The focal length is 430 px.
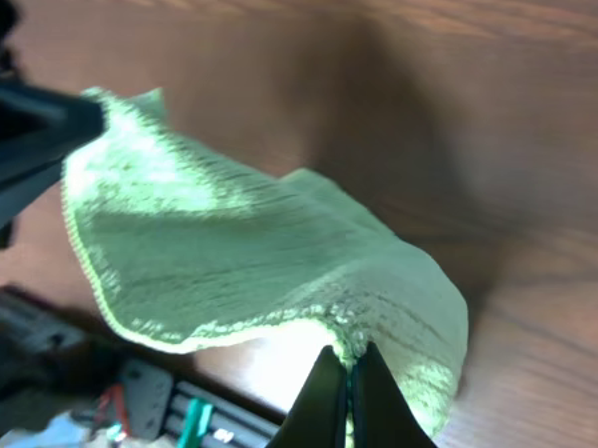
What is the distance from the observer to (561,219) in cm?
32.5

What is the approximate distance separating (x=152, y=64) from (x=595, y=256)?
50.6 cm

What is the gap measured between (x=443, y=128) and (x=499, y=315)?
16.7 cm

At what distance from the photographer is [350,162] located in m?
0.409

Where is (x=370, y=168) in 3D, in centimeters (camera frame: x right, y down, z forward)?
(6.7, -5.2, 39.9)

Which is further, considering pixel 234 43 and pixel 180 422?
pixel 234 43

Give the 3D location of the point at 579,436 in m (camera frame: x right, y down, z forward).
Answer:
(0.209, 0.159, 0.302)

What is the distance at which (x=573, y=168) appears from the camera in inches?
12.82

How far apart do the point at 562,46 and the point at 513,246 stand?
6.87 inches

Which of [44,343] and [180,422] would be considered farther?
[44,343]

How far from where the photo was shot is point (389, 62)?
405 millimetres

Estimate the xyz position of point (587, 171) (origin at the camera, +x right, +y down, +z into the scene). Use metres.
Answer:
(0.230, -0.042, 0.321)

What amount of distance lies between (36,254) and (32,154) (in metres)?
0.453

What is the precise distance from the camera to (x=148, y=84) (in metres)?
0.530

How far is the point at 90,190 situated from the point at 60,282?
0.404 meters

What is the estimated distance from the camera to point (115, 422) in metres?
0.432

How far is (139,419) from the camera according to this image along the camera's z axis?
0.426m

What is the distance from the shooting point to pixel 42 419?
37.8 centimetres

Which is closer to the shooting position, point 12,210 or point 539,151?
point 12,210

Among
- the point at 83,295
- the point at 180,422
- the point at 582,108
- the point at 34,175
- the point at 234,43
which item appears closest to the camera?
the point at 34,175

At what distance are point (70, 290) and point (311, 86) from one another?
37.0 centimetres

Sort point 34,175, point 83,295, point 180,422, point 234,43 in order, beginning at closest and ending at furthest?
point 34,175 < point 180,422 < point 234,43 < point 83,295

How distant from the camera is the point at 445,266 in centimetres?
35.9
